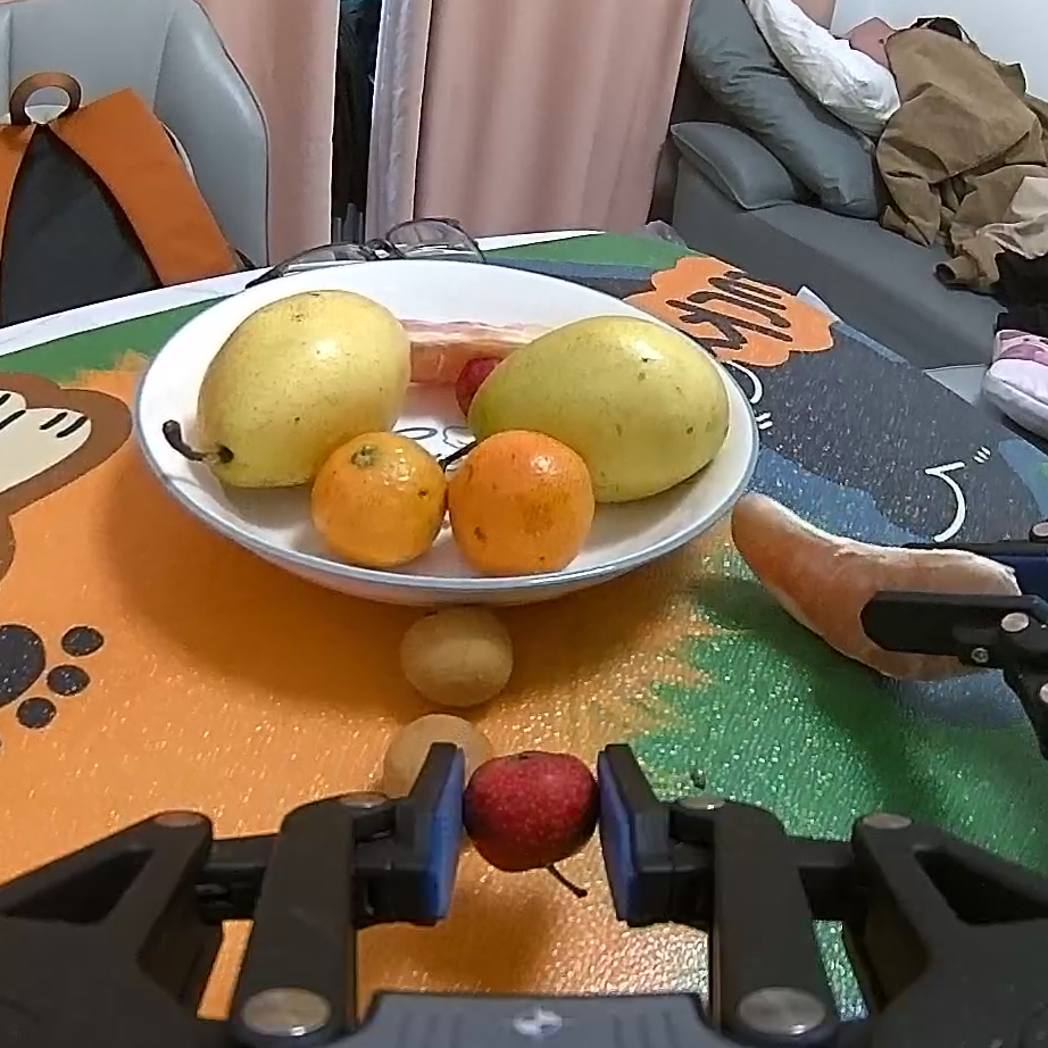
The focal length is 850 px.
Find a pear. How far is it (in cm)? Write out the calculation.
Position in the image: (629, 392)
Endpoints: (516, 351), (713, 458)
Span in pixels = √((713 - 516)² + (458 - 351)²) = 224 px
Real span ≈ 6.9 cm
Depth = focal length · real span / span in pixels = 850 · 6.9 / 224 = 26.2 cm
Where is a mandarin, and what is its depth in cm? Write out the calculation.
Position in the image: (521, 496)
Endpoints: (449, 507), (593, 497)
Span in pixels = √((593 - 449)² + (507 - 497)²) = 144 px
Real span ≈ 4.0 cm
Depth = focal length · real span / span in pixels = 850 · 4.0 / 144 = 23.6 cm
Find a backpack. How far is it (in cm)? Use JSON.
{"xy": [22, 218], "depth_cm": 51.9}
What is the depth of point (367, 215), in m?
1.625
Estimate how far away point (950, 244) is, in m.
1.744
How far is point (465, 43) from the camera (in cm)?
142.8
